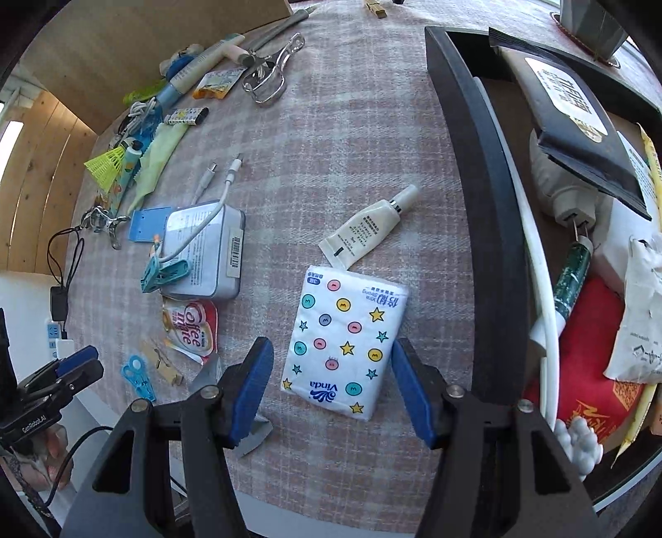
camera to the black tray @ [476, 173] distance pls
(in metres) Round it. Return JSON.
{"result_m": 0.11}
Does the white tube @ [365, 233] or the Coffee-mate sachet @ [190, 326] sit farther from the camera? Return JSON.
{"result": "Coffee-mate sachet"}
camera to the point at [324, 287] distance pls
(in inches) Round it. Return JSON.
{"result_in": 5}
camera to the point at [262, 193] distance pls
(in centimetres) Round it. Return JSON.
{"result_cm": 18}
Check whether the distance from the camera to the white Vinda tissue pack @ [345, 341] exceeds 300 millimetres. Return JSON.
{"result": false}
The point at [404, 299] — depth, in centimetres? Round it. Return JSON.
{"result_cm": 12}
